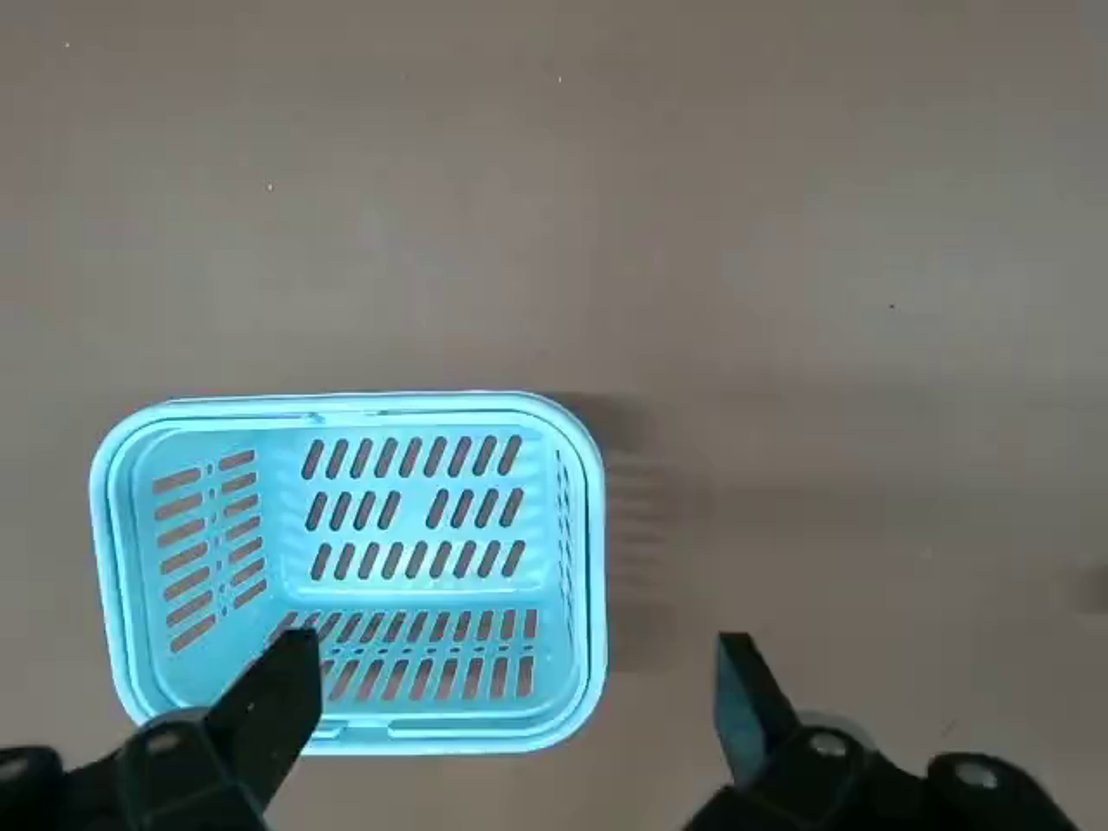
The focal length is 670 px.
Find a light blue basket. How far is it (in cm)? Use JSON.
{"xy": [425, 528], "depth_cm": 60.2}
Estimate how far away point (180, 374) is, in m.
0.588
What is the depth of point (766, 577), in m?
0.603
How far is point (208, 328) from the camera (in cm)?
58.2
